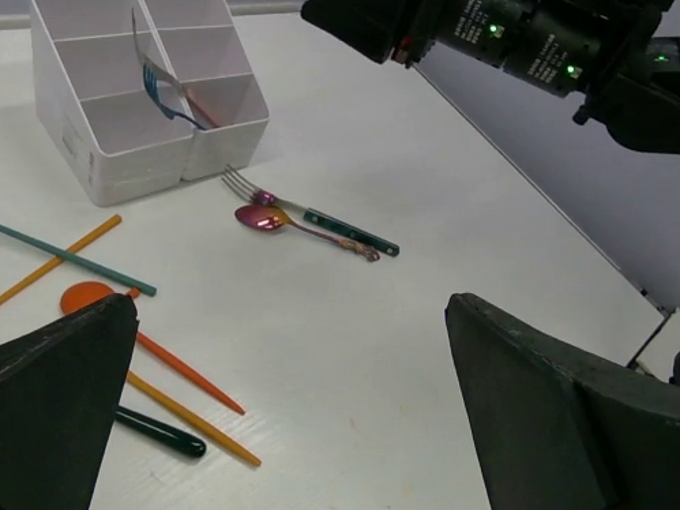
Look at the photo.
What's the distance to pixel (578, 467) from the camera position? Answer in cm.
8.3 centimetres.
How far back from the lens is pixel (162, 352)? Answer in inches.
16.6 inches.
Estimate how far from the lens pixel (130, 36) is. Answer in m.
0.469 metres.
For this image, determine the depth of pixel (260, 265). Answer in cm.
51.8 centimetres.
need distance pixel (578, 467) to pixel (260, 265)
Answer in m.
0.450 metres.
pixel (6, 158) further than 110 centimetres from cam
No.
